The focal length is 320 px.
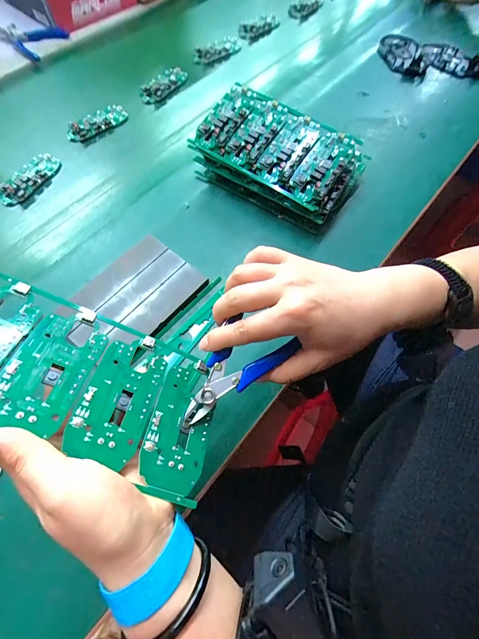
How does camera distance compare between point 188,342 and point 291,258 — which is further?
point 188,342

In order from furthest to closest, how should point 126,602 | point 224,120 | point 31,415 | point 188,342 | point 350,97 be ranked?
point 350,97 → point 224,120 → point 188,342 → point 31,415 → point 126,602

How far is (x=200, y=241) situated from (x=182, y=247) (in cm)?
2.5

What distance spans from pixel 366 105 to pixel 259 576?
628mm

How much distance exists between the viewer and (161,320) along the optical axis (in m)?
0.342

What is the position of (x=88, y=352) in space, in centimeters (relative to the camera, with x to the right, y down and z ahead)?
(-10.8, 2.3, 22.7)

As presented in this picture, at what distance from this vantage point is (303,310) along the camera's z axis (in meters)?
0.211

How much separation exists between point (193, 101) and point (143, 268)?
0.353m

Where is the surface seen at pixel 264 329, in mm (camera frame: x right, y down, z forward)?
(17, 7, 219)

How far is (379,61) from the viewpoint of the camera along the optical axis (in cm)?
56.0

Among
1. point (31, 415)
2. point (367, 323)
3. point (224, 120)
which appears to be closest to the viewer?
point (31, 415)

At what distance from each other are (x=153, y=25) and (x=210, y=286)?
23.53 inches

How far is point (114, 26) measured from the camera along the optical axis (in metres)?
0.602

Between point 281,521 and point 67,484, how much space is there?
340 millimetres

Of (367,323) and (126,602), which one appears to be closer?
(126,602)

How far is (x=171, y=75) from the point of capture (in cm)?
53.8

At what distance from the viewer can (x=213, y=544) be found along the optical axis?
0.396 metres

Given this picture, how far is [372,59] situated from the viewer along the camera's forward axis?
563 millimetres

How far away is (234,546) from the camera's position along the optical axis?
395mm

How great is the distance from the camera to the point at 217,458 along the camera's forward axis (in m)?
0.294

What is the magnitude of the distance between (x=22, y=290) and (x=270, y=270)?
178mm

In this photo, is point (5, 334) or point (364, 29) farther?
point (364, 29)

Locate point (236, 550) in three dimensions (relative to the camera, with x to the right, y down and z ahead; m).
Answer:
(-0.003, 0.286, 0.392)
